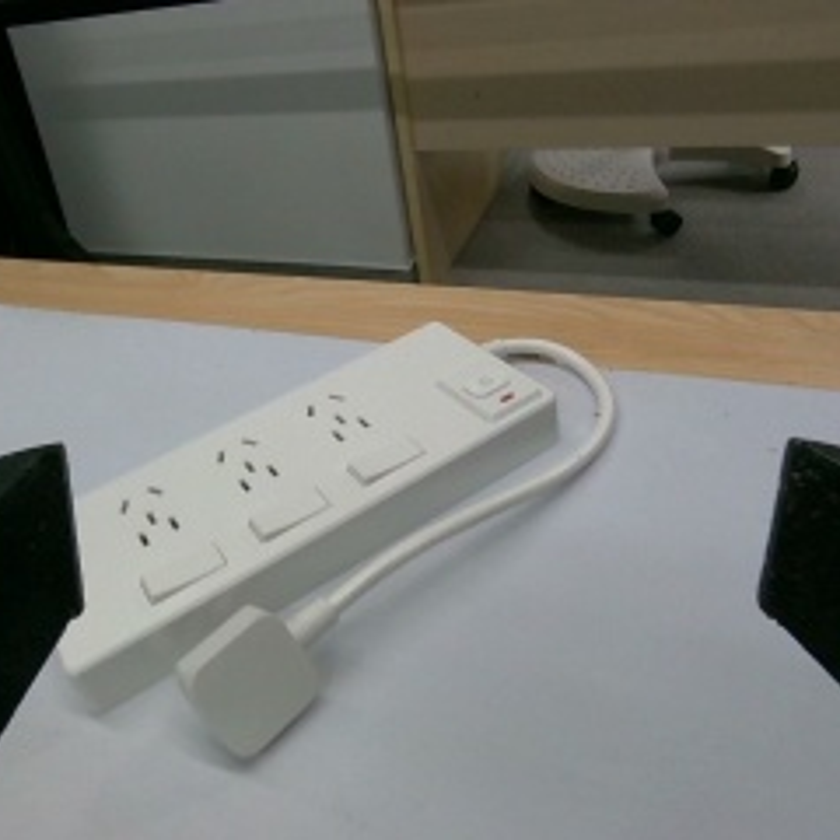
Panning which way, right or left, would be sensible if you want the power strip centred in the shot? left
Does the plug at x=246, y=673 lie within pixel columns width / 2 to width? no
